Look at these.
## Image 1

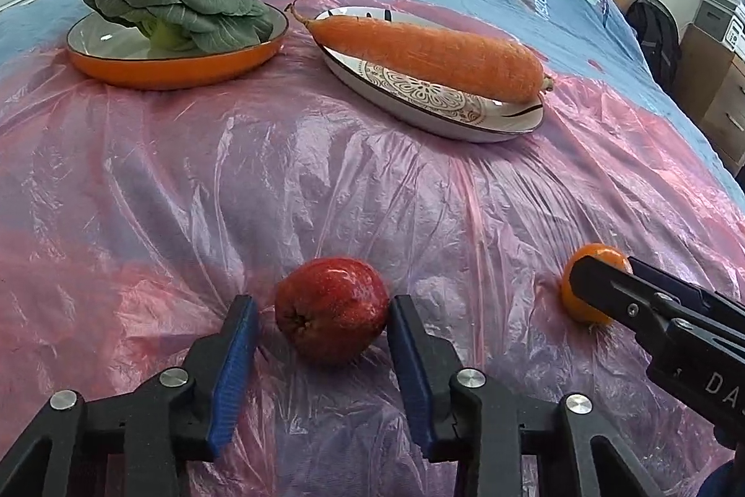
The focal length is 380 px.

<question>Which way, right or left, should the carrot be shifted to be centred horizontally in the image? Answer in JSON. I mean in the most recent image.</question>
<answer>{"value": "left"}</answer>
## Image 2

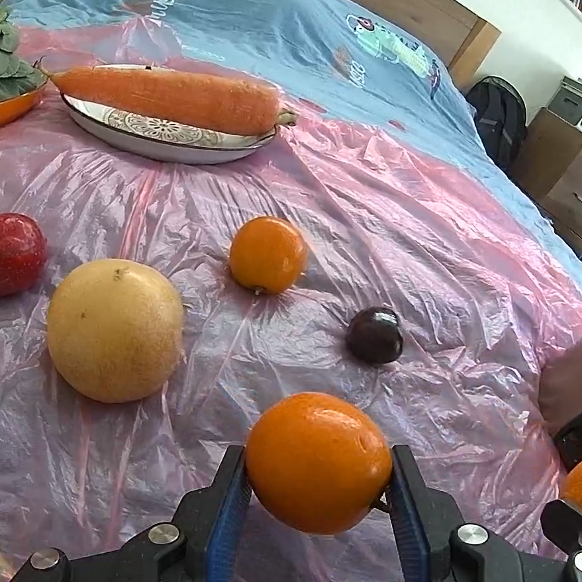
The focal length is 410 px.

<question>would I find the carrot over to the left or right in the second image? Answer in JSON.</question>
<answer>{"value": "left"}</answer>
